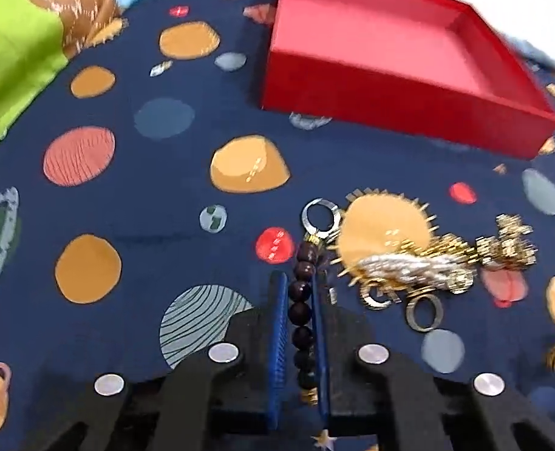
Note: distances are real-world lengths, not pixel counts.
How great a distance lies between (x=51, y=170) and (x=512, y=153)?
1.117ft

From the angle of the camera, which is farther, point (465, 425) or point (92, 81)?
point (92, 81)

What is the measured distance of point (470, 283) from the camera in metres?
0.19

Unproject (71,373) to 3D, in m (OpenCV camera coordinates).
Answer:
(-0.091, 0.068, 0.139)

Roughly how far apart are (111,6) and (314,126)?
24.7 cm

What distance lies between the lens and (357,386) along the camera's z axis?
0.07 meters

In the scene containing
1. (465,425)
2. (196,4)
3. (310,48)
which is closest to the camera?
(465,425)

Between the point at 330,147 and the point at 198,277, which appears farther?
the point at 330,147

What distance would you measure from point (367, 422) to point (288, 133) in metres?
0.20

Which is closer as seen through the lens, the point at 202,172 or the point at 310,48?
the point at 202,172

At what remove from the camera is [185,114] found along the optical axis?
23.7 centimetres

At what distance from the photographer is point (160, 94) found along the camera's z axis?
9.69 inches

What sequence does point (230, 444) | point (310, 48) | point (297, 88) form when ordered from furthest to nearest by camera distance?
point (310, 48)
point (297, 88)
point (230, 444)

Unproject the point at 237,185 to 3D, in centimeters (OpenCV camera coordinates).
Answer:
(-2.3, -2.2, 21.0)

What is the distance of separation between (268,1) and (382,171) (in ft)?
0.84

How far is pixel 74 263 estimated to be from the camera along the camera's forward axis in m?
0.17

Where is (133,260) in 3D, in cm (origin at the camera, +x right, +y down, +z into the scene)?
(-7.1, 1.8, 17.4)

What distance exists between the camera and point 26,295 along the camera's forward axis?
0.15m

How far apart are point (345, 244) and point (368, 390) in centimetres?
12.8

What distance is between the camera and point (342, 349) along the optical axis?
0.282 feet

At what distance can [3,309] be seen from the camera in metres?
0.14

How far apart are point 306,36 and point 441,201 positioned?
20.2 centimetres

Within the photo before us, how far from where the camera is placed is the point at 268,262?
0.612 ft
